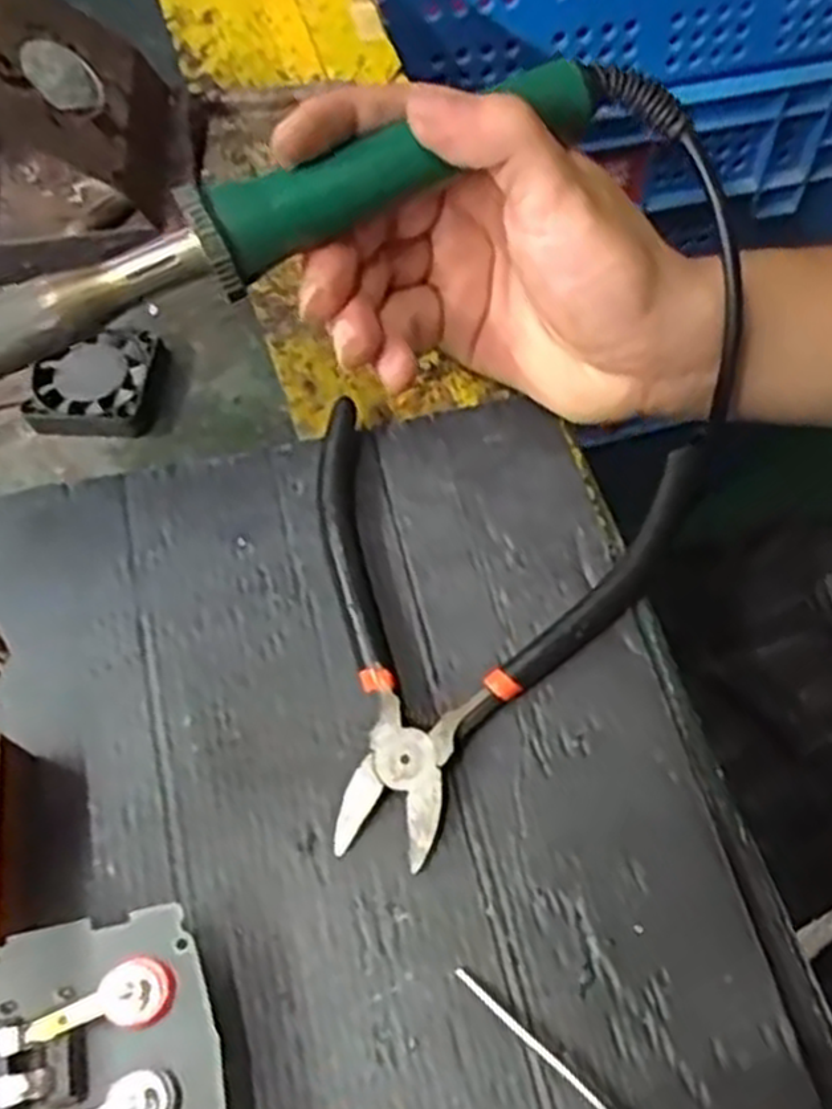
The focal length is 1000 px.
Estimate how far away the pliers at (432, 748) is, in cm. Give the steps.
Edges: (343, 398), (343, 856)
Physical size across the view ≈ 13.9 cm
Apparent size = 856 − 398 = 458 px
Distance from the camera = focal length × physical size ÷ apparent size = 1000 × 13.9 ÷ 458 = 30.3 cm
